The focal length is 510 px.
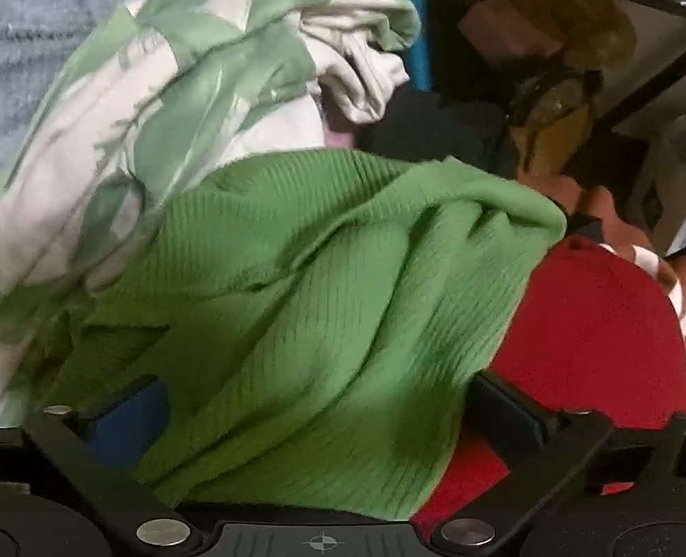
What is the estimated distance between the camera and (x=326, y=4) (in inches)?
9.70

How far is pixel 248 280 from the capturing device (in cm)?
15.5

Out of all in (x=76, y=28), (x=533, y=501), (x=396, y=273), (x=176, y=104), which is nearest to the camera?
(x=533, y=501)

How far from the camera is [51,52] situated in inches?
8.68

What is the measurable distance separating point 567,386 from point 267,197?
0.380ft

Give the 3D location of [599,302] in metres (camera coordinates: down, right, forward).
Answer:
(0.009, 0.093, 0.171)

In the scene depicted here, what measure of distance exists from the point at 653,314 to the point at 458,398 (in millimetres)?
97

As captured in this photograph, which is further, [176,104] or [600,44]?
[600,44]

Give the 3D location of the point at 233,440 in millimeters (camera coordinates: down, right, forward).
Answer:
(42, -28, 128)

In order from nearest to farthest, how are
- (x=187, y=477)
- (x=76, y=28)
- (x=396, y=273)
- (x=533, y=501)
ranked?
1. (x=533, y=501)
2. (x=187, y=477)
3. (x=396, y=273)
4. (x=76, y=28)

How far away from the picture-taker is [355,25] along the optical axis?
27.7 centimetres

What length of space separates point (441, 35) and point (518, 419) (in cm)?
67.4

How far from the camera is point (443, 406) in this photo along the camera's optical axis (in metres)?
0.14

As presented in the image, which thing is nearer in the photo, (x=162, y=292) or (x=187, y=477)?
(x=187, y=477)

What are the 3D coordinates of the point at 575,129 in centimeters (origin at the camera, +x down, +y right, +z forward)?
(-22.6, 36.1, 71.9)

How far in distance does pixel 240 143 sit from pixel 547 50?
2.085 ft

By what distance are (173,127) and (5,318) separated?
0.11 m

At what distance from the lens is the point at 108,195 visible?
18.2 cm

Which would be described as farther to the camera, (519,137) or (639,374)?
(519,137)

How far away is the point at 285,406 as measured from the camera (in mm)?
131

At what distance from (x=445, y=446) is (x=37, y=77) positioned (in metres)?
0.25

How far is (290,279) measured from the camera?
0.15m

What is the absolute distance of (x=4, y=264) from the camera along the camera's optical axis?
7.53 inches
